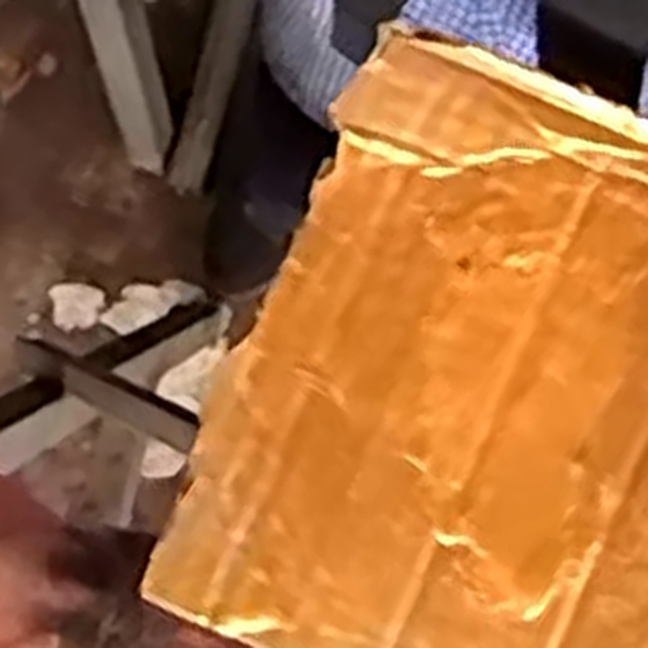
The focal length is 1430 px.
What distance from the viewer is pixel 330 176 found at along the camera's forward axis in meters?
0.365

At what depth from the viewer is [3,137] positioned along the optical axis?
1.324 m

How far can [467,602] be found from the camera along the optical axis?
0.368m

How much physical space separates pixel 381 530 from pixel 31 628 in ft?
0.684

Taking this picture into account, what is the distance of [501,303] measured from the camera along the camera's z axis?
35.9cm

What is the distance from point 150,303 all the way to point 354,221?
3.055ft

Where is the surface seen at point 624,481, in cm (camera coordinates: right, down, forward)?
(7.5, 3.9, 35.9)

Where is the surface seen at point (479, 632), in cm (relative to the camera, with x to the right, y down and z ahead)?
(4.0, 7.8, 36.9)

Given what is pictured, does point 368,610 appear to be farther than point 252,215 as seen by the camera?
No

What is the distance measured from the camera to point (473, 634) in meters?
0.369

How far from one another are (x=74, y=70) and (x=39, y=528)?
2.777 feet

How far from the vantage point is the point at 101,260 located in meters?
1.289

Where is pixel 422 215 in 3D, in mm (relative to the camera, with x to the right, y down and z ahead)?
(25, -27, 360)

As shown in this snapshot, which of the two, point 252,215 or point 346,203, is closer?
point 346,203

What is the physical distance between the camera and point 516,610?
0.367 m

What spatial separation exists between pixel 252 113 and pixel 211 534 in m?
0.938

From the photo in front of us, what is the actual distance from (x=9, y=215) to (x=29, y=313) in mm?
94

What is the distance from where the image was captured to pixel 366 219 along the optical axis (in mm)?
365

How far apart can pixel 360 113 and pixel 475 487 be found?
99mm

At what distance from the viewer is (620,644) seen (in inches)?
14.37
